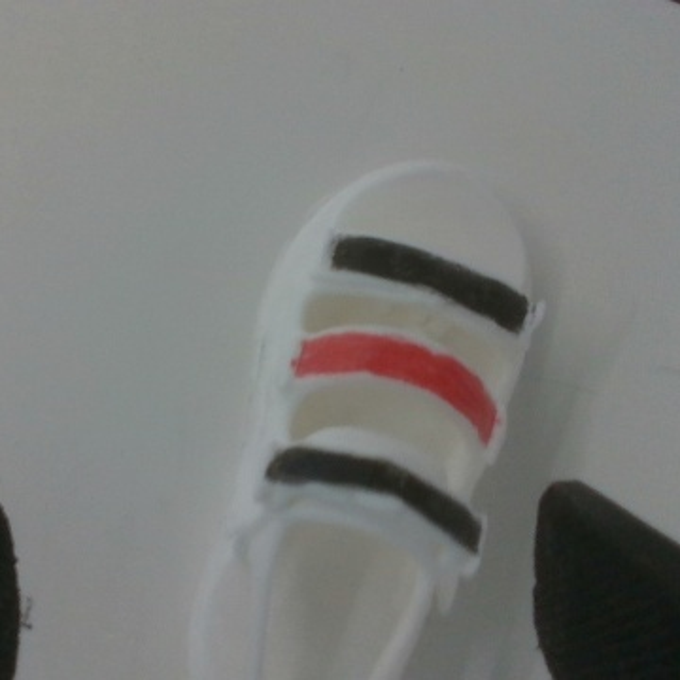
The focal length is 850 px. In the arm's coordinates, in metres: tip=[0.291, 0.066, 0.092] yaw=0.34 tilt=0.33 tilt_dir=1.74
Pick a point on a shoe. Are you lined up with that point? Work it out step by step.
Shoe: pixel (380, 399)
Spot straight below the gripper: (271, 511)
Error right in the picture ≈ 0.021 m
Error up in the picture ≈ 0.019 m
Picture right, in the arm's axes = (cos(yaw), sin(yaw)) = (cos(0.34), sin(0.34)) = (0.943, 0.333)
Picture up, in the arm's axes = (-sin(yaw), cos(yaw)) = (-0.333, 0.943)
Move = error right × picture right + error up × picture up = 0.021 × (0.943, 0.333) + 0.019 × (-0.333, 0.943) = (0.013, 0.025) m
Goal = tip + move = (0.291, 0.066) + (0.013, 0.025) = (0.304, 0.091) m
Length of the move = √(0.013² + 0.025²) = 0.028 m
Lined up (within 0.02 m)? 0.028 ≥ 0.02, so no
